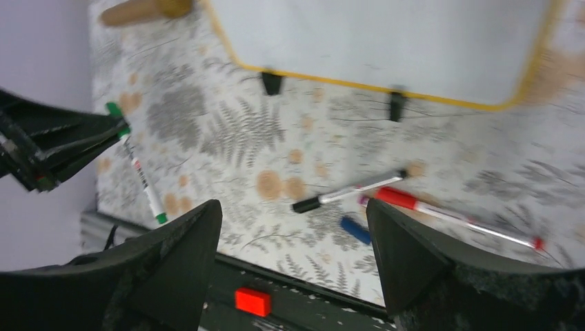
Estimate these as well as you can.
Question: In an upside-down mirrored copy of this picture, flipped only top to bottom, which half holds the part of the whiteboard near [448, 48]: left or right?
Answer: right

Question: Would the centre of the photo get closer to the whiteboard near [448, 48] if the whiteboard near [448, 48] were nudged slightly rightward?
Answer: no

